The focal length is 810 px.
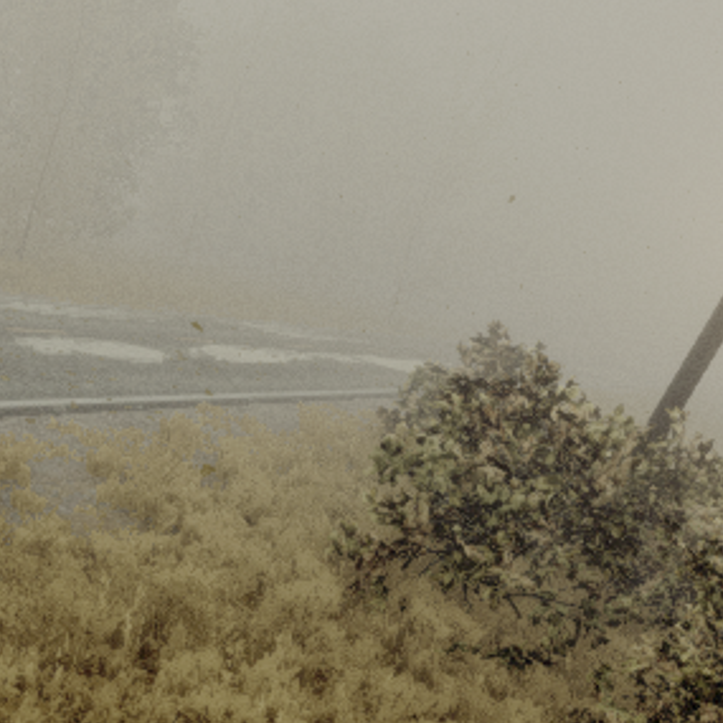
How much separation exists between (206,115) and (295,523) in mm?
31816

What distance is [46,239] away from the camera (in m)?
24.7

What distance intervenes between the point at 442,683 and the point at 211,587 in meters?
2.20

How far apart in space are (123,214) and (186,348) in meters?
18.3

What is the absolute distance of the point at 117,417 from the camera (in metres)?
12.2

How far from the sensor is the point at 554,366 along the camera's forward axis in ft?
26.8

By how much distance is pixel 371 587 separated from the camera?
840cm

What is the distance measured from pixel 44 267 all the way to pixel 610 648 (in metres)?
22.1

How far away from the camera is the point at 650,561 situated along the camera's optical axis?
31.7 ft

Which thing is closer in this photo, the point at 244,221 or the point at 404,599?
the point at 404,599

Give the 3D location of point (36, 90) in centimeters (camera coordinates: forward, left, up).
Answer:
(2287, 962, 802)

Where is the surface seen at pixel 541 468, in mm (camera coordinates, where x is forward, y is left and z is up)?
(8856, -1810, -1117)

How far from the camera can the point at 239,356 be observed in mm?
19272

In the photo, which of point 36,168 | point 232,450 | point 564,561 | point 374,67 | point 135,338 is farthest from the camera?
point 374,67

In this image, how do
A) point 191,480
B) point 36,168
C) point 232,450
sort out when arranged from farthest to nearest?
point 36,168 > point 232,450 > point 191,480

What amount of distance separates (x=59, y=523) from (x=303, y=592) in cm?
233

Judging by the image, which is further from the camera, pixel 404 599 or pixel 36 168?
pixel 36 168

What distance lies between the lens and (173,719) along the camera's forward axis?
537 cm

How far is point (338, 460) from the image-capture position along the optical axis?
472 inches

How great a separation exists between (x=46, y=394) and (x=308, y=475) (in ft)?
13.6

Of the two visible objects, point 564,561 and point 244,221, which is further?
point 244,221
